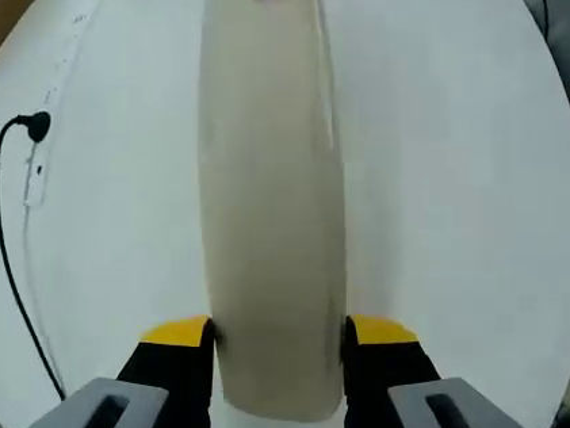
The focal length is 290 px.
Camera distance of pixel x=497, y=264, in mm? 176 millimetres.
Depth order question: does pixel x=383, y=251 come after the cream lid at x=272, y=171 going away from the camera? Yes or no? Yes.
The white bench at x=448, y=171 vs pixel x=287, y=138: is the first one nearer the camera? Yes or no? No.
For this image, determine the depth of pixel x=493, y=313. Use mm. 173 millimetres.
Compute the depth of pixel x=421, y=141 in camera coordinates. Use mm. 192 millimetres.
